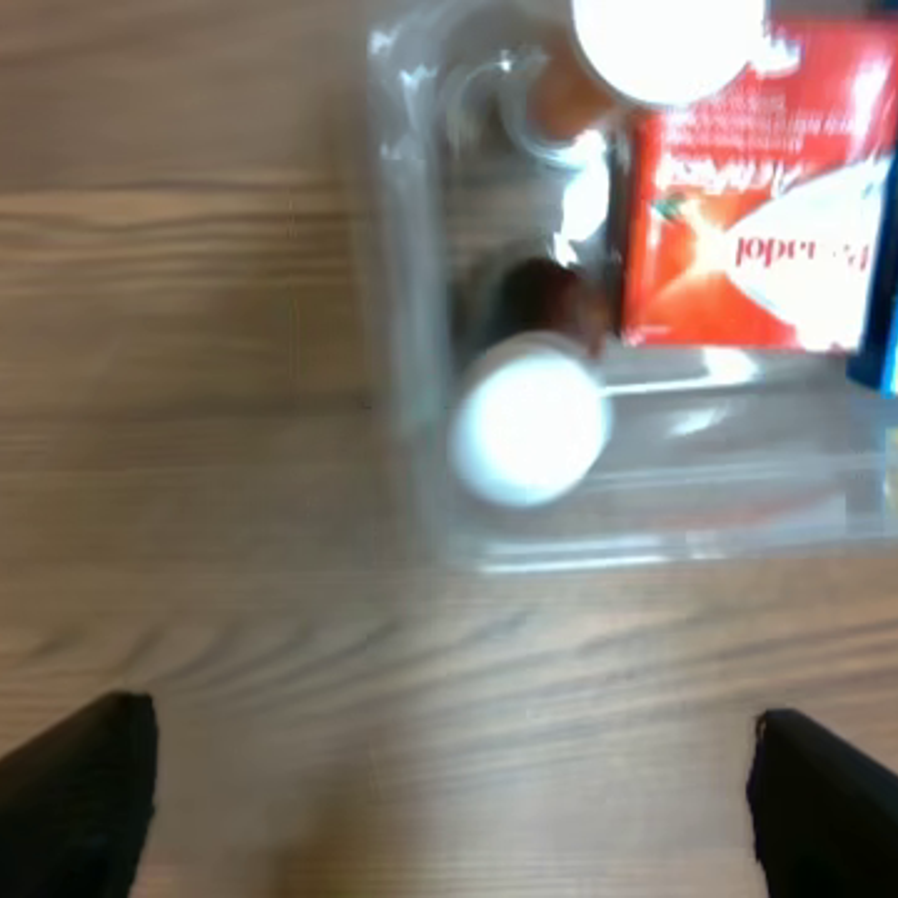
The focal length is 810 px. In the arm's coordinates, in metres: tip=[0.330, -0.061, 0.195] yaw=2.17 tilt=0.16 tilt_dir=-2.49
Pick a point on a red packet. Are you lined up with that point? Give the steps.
Red packet: pixel (764, 160)
Where the gripper would land: (453, 385)
Offset right in the image ~ 0.085 m
Offset up in the image ~ 0.073 m
Image right, in the arm's axes = (cos(yaw), sin(yaw)) = (cos(2.17), sin(2.17)) = (-0.564, 0.826)
Image up, in the arm's axes = (-sin(yaw), cos(yaw)) = (-0.826, -0.564)
Move = offset right * image right + offset up * image up = 0.085 * (-0.564, 0.826) + 0.073 * (-0.826, -0.564) = (-0.108, 0.029) m
Goal = tip + move = (0.330, -0.061) + (-0.108, 0.029) = (0.222, -0.032) m
Length of the move = sqrt((-0.108)**2 + 0.029**2) = 0.112 m
Lined up (within 0.02 m)? 0.112 >= 0.02, so no
